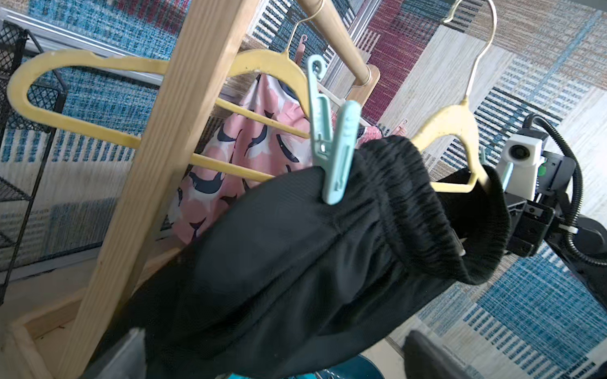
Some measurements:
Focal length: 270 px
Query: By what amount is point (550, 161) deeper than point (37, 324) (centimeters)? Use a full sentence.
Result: The offset in depth of point (550, 161) relative to point (37, 324) is 6.3 cm.
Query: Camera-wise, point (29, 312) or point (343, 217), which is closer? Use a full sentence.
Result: Between point (343, 217) and point (29, 312), the nearer to the camera turns out to be point (343, 217).
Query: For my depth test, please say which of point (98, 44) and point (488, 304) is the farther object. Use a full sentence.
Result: In this photo, of point (98, 44) and point (488, 304), the more distant one is point (488, 304).
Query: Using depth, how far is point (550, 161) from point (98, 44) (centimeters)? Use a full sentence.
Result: distance from point (550, 161) to point (98, 44) is roughly 65.0 cm
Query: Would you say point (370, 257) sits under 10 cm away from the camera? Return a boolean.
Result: false
